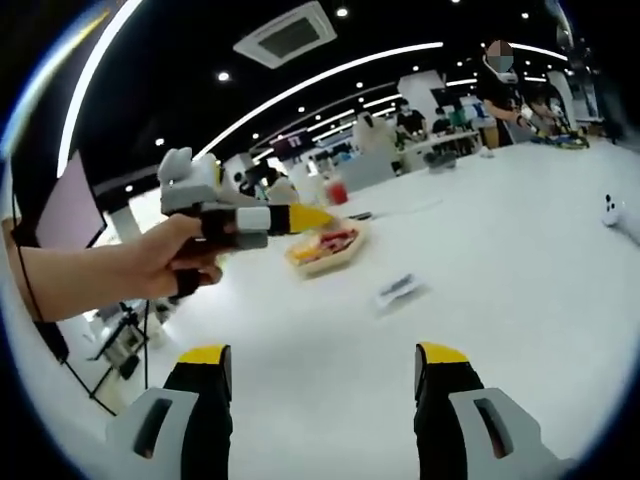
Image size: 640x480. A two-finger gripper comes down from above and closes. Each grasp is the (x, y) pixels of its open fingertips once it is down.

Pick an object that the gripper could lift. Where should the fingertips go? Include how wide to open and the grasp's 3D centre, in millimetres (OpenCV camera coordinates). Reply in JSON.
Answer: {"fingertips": [[398, 275], [420, 301]], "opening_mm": 73, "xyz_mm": [116, 54, 272]}

